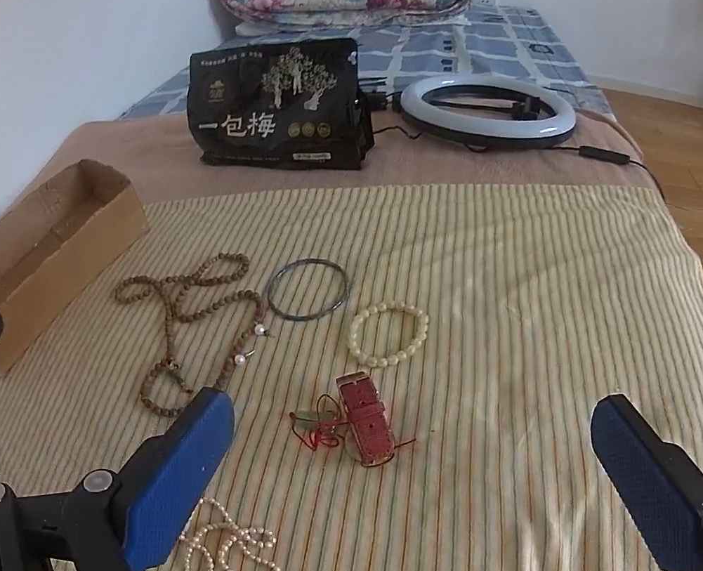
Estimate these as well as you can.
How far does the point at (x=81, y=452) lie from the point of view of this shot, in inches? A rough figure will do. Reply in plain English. I'd estimate 11 inches.
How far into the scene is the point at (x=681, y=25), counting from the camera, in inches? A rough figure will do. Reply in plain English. That's 43 inches.
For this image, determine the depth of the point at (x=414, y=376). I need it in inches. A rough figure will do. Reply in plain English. I'd say 12 inches.
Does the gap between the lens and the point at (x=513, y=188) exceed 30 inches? no
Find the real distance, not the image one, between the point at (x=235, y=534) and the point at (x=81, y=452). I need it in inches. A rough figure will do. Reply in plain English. I get 6 inches.
